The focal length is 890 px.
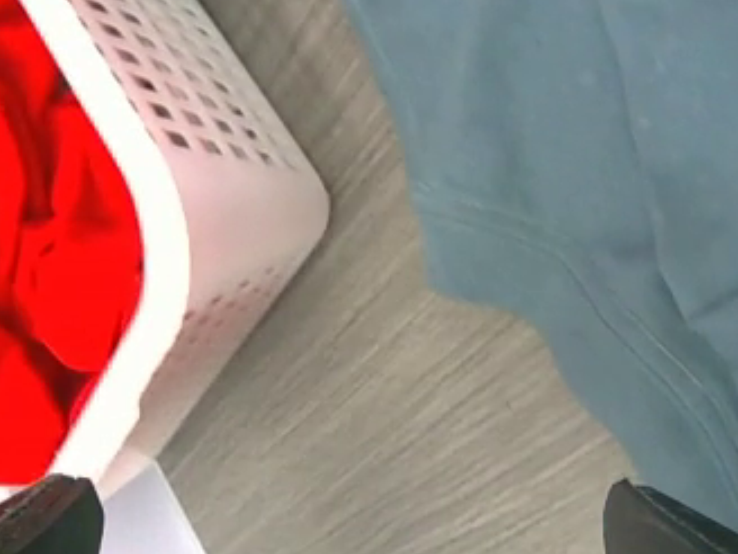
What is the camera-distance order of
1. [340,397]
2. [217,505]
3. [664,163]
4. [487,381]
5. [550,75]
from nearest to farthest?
[664,163] < [550,75] < [487,381] < [340,397] < [217,505]

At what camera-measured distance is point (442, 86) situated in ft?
0.941

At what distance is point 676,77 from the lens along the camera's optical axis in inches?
9.31

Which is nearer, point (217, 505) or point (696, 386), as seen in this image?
point (696, 386)

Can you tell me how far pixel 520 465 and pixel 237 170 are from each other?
0.130 meters

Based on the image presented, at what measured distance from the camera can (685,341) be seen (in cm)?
24.3

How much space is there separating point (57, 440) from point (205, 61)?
14.0 centimetres

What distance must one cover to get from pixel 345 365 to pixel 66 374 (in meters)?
0.100

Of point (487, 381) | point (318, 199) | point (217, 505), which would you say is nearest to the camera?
point (487, 381)

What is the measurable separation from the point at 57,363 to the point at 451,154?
0.153m

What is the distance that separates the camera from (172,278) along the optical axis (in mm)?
223

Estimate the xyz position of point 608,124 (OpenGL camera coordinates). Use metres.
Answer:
(0.066, 0.041, -0.251)

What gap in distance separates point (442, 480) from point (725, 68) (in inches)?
6.34

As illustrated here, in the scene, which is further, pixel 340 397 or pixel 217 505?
pixel 217 505

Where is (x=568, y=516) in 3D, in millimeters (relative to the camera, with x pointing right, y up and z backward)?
(64, -77, -276)

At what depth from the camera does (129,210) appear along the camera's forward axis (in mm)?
287

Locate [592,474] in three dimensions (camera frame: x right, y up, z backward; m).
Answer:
(0.069, -0.061, -0.268)

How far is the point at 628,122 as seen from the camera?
0.247 meters

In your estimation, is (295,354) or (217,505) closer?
(295,354)

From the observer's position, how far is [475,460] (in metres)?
0.297

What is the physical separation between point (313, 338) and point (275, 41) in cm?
11.0

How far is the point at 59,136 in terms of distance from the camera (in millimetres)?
294

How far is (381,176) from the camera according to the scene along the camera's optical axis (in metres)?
0.309
